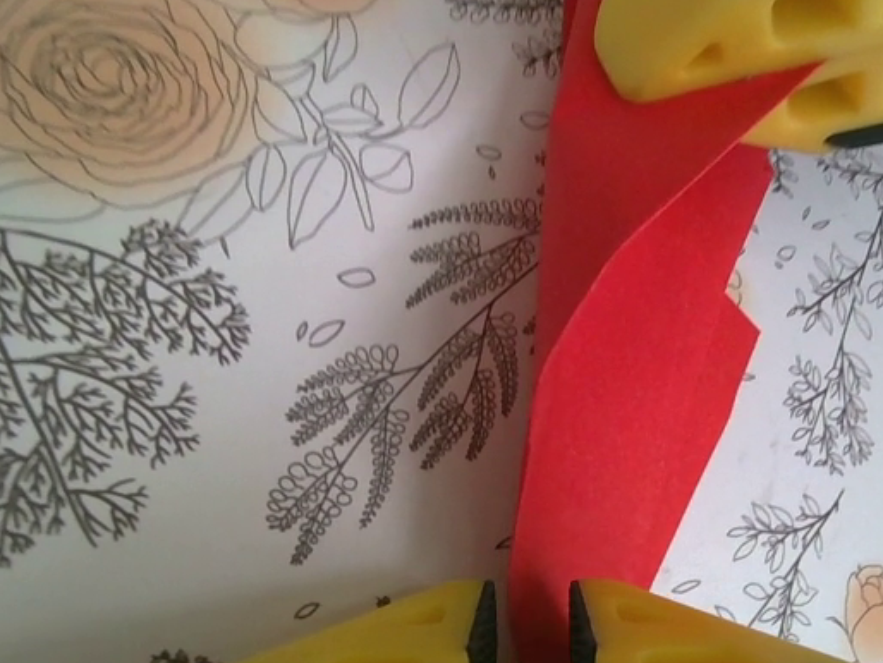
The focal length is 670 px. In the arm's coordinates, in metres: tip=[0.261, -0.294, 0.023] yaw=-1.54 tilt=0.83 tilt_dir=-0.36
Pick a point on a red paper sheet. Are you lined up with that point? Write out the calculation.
Red paper sheet: at (655, 191)
Spot straight below the gripper: (523, 607)
Error right in the picture ≈ 0.010 m
Error up in the picture ≈ 0.056 m
Picture right, in the arm's axes = (cos(yaw), sin(yaw)) = (cos(-1.54), sin(-1.54)) = (0.031, -1.000)
Picture up, in the arm's axes = (-sin(yaw), cos(yaw)) = (1.000, 0.031)
Move = error right · picture right + error up · picture up = 0.010 · (0.031, -1.000) + 0.056 · (1.000, 0.031) = (0.056, -0.008) m
New position = tip + move = (0.261, -0.294) + (0.056, -0.008) = (0.317, -0.302) m
Length of the move = √(0.056² + (-0.008)²) = 0.057 m
Lined up (within 0.02 m)? 0.057 ≥ 0.02, so no
